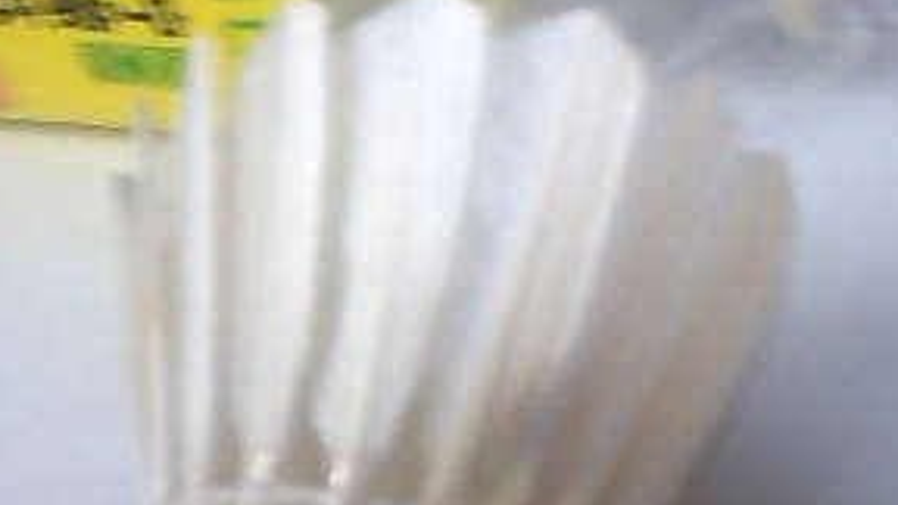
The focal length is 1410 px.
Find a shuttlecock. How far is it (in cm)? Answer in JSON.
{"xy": [453, 266], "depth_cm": 10.2}
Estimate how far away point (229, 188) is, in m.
0.109
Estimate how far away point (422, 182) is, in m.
0.104
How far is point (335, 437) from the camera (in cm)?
9.9
